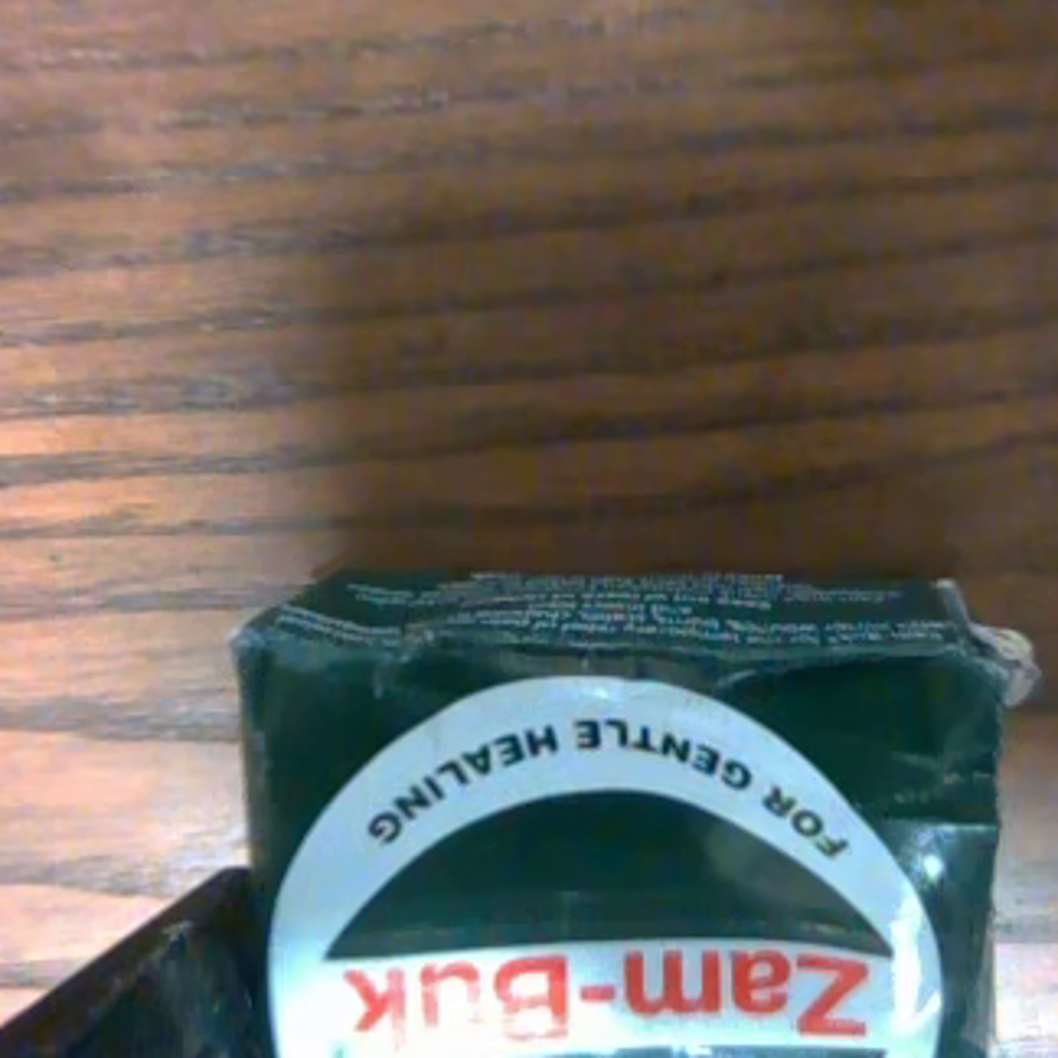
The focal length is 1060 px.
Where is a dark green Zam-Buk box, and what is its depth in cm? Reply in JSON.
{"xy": [622, 788], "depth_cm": 7.5}
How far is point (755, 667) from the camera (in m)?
0.076
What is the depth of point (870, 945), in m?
0.076
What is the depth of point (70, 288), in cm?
10.5
